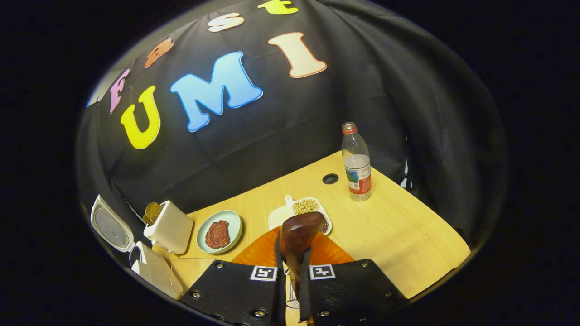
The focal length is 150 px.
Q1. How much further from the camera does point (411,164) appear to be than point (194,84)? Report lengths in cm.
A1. The gap is 15.9 cm.

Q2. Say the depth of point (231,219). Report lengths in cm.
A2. That's 51.4 cm.

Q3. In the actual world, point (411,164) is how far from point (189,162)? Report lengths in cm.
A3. Around 116.2 cm, point to point.

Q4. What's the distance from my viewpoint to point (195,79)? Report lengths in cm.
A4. 44.6 cm, roughly.

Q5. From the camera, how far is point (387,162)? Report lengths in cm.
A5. It's roughly 72.4 cm from the lens.

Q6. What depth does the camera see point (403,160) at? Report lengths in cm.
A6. Point (403,160) sits about 65.6 cm away.

